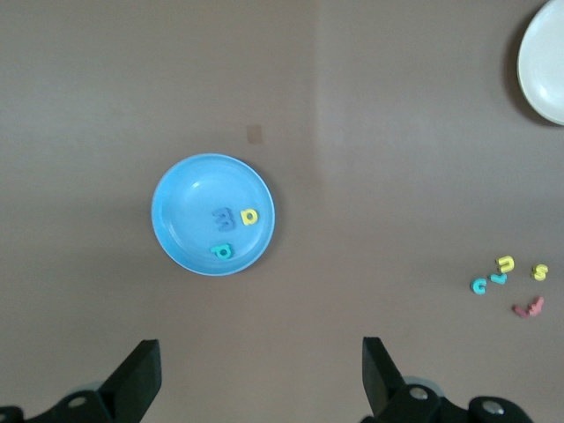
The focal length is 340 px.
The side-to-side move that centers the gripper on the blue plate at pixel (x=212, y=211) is 110 mm to the left.
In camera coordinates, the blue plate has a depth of 568 mm.
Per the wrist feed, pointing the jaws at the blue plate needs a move up.
